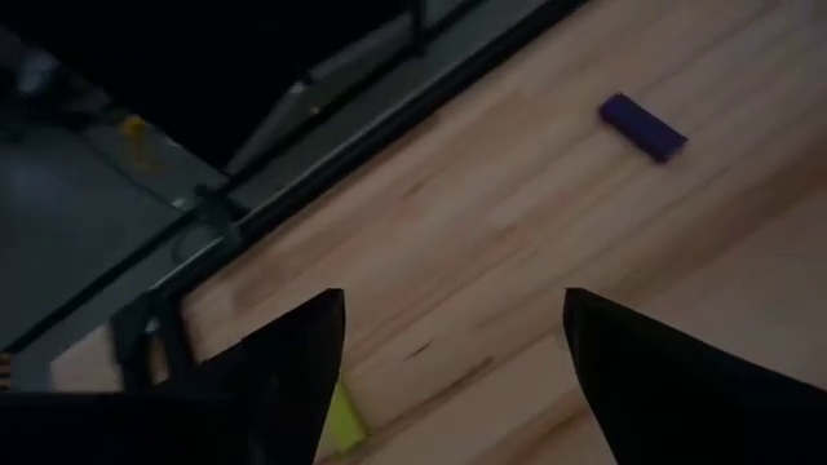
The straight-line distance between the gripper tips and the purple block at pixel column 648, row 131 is 13 inches.
